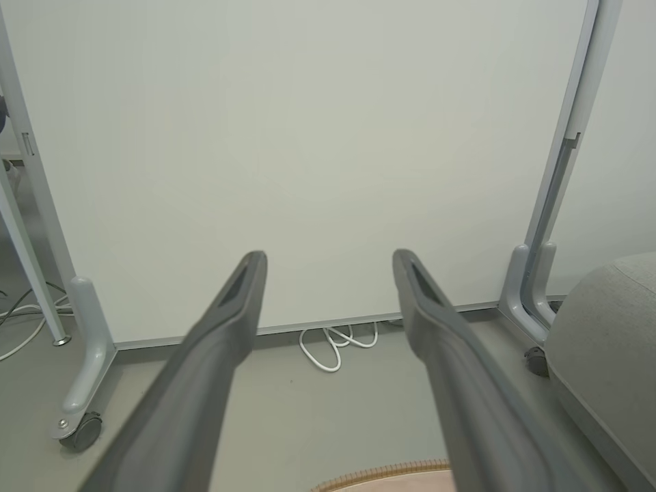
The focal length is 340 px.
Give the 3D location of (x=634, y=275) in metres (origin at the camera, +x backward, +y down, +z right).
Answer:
(-0.491, 0.046, 0.477)

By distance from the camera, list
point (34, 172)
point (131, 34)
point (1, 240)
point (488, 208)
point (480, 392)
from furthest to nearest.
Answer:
1. point (1, 240)
2. point (488, 208)
3. point (34, 172)
4. point (131, 34)
5. point (480, 392)

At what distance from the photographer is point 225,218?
0.647 meters

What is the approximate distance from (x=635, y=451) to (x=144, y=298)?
86.8cm

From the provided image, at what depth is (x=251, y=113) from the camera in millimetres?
571

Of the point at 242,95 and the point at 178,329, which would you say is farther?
the point at 178,329

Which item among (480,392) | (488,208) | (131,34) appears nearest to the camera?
(480,392)

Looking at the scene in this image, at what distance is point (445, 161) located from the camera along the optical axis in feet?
2.185

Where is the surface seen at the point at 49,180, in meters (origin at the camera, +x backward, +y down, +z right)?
(-0.567, -0.112, -0.474)

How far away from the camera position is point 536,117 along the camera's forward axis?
0.654 meters

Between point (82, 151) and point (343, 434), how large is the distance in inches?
26.67

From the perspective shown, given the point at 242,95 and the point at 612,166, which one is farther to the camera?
the point at 612,166

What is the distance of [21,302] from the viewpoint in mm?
934

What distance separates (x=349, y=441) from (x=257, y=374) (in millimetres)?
254

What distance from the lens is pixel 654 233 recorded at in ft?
2.789

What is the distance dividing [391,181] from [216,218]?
0.350 m

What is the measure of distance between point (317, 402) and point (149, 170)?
1.798ft

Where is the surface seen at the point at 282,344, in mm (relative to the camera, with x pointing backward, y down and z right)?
(-846, 244, -112)

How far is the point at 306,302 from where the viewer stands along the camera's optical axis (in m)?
0.764

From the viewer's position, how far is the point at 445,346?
71mm

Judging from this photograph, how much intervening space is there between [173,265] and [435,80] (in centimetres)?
61.2

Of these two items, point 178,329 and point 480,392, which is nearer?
point 480,392

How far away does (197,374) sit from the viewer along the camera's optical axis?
0.071 meters
